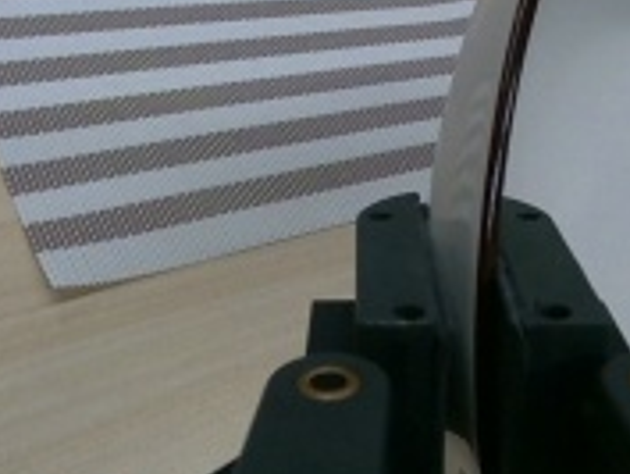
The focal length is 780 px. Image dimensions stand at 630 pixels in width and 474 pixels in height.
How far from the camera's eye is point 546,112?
13.2 cm

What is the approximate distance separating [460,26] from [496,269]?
29.0cm

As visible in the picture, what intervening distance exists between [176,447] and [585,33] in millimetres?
135

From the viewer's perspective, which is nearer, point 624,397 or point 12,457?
point 624,397

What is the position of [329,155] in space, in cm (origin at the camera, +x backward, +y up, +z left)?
(-27.4, 2.9, -0.6)

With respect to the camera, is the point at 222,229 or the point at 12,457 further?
the point at 222,229

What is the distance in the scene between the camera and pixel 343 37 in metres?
0.321

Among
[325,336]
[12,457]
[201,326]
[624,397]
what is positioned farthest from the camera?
[201,326]

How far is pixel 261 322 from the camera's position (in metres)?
0.224

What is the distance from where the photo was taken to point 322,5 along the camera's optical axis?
33.2 cm

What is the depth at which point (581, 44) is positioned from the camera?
13.4 cm

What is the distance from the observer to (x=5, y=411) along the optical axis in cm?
19.1

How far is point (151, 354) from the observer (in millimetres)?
209

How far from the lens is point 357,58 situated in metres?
0.316

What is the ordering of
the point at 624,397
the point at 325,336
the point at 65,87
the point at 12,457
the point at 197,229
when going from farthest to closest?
1. the point at 65,87
2. the point at 197,229
3. the point at 12,457
4. the point at 325,336
5. the point at 624,397

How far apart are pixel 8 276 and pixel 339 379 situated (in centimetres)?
16.4

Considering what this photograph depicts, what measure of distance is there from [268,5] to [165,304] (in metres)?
0.155

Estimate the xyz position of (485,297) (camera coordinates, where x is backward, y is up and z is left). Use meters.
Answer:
(-0.083, -0.007, -0.019)

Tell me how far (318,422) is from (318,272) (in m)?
0.175

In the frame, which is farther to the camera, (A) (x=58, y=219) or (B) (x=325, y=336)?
(A) (x=58, y=219)

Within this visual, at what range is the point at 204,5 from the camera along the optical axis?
0.310 metres

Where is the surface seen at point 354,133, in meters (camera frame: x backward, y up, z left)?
(-0.285, 0.038, -0.015)

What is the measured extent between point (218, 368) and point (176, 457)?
2.7cm
